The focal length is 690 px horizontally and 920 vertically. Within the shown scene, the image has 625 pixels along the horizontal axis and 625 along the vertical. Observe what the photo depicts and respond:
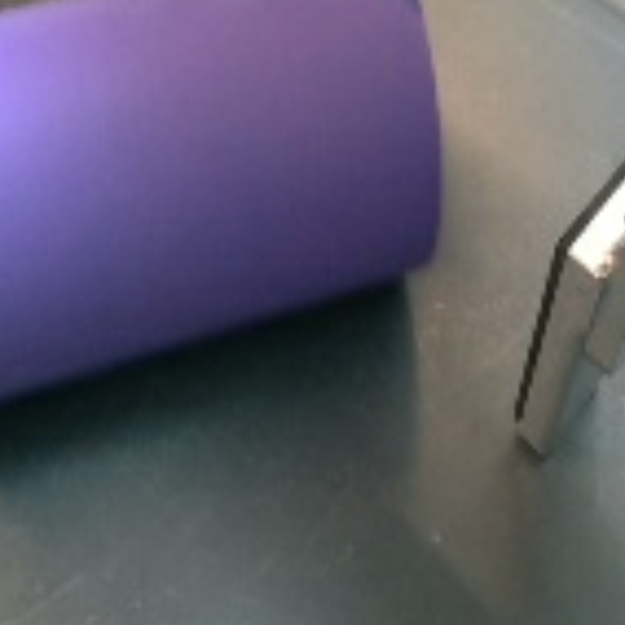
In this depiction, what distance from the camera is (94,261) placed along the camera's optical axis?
11.4 cm

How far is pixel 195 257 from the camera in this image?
4.66 inches

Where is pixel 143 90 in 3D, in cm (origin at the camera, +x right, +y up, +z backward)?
(-2.7, 2.7, -11.3)

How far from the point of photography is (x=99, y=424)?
136 mm

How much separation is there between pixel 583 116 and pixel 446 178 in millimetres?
39

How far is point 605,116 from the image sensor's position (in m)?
0.170

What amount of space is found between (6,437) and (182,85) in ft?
0.208

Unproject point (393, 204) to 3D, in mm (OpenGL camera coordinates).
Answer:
(15, 15, -125)

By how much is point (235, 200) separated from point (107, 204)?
2.0 cm

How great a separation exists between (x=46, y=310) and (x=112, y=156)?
0.073 feet

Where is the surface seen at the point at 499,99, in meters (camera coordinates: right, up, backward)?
(0.048, 0.041, -0.175)

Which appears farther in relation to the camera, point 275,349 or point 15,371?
point 275,349

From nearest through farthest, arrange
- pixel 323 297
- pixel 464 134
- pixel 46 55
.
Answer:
pixel 46 55 < pixel 323 297 < pixel 464 134

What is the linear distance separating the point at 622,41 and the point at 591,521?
0.112 meters

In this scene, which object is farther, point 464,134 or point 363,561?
point 464,134

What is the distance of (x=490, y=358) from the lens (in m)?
0.137

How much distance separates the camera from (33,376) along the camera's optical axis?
0.403 ft

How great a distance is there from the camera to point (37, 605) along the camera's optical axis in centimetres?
11.8

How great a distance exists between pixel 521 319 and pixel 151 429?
0.251 ft

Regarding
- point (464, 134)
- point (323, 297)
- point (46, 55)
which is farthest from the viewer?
point (464, 134)

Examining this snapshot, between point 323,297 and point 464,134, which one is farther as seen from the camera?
point 464,134

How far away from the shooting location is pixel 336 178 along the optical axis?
120mm

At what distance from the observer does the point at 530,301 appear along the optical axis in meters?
0.143
